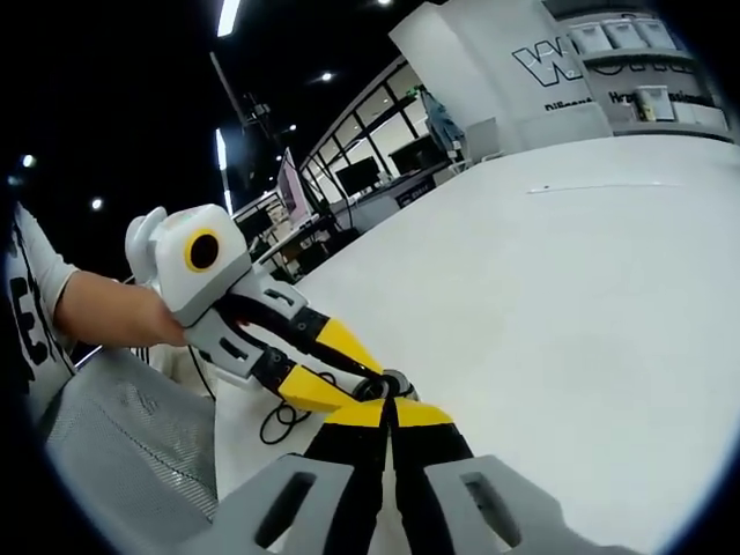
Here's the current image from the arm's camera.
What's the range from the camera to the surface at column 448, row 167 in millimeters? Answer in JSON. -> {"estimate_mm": 2172}
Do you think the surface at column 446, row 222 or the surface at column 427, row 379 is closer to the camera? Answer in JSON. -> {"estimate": "surface at column 427, row 379"}
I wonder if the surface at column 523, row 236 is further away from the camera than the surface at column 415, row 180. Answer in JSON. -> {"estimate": false}
